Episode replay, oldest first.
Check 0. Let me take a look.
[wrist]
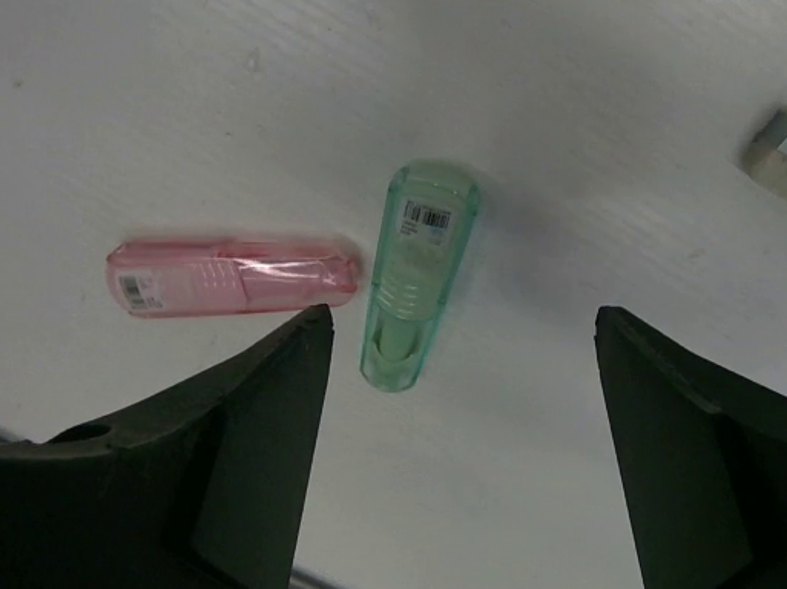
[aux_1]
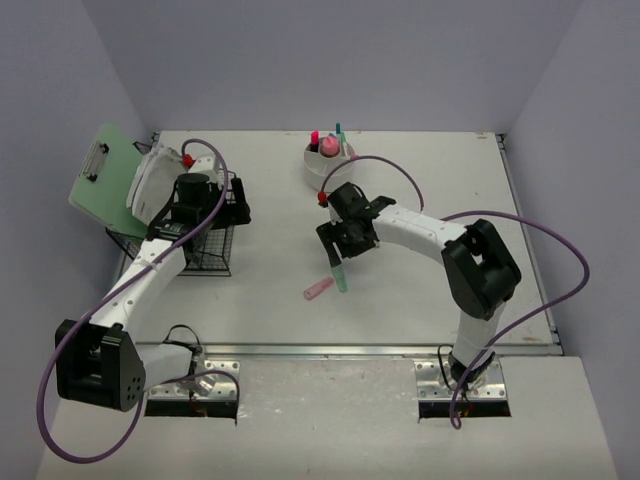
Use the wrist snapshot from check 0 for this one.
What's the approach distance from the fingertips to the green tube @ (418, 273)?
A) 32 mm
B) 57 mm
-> A) 32 mm
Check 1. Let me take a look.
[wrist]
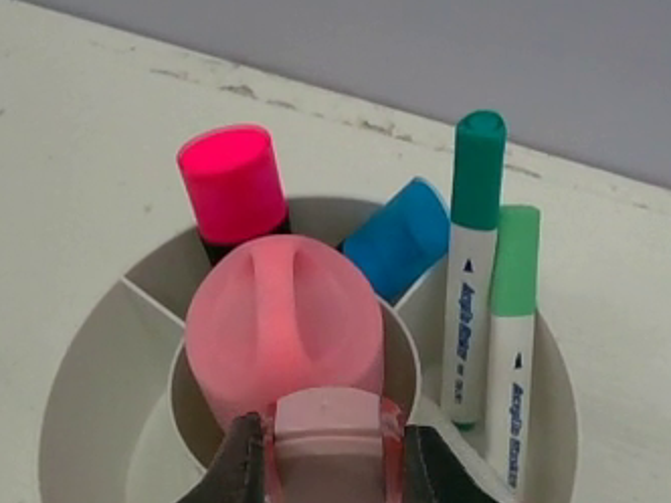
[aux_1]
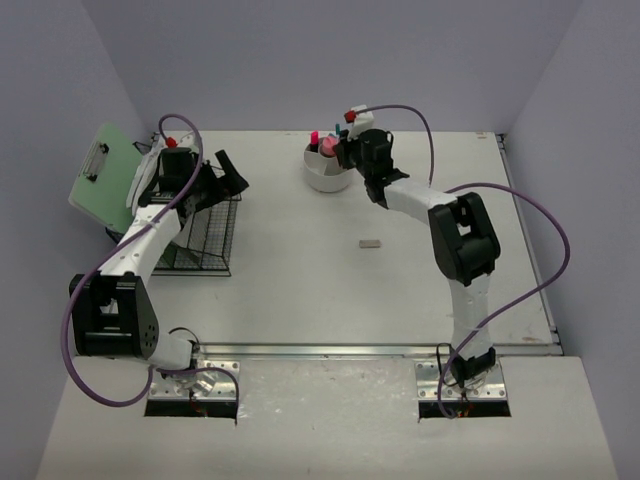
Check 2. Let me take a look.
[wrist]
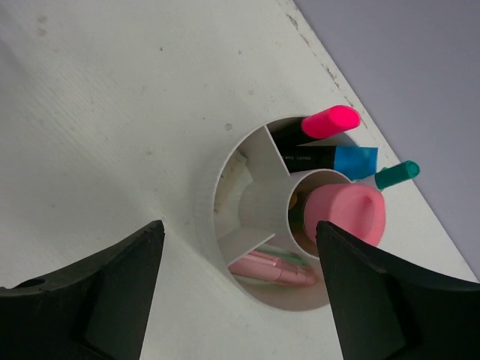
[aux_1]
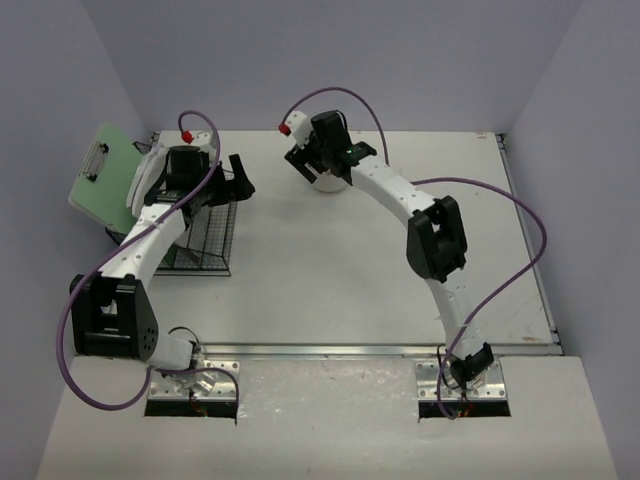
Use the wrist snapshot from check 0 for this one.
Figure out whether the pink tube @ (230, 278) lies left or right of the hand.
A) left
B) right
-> A) left
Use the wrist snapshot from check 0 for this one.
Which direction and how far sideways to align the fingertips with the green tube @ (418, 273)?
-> 14 mm left
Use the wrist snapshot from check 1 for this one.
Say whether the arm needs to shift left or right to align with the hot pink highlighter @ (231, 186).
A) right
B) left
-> B) left
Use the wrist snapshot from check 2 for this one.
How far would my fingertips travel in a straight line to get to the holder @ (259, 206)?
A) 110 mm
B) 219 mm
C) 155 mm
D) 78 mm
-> D) 78 mm
